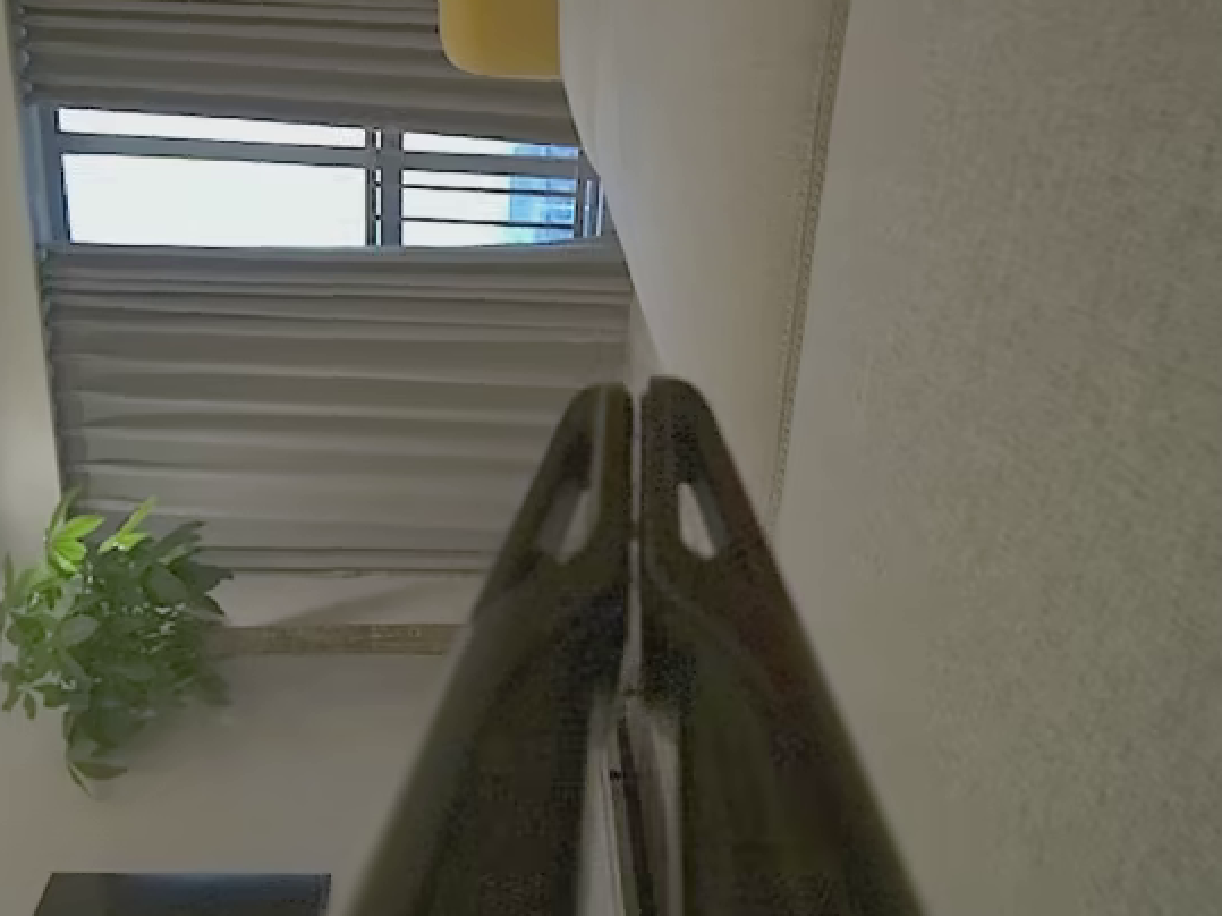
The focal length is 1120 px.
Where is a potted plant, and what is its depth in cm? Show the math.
Location: (114, 638)
Opposite edges: (21, 711), (200, 538)
Span in pixels = sqrt((200 - 21)^2 + (711 - 538)^2) = 249 px
True span: about 74.4 cm
Distance = focal length * true span / span in pixels = 1120 * 74.4 / 249 = 334.7 cm
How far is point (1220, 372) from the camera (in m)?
0.175
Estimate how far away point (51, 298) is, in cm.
384.5
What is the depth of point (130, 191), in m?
3.860
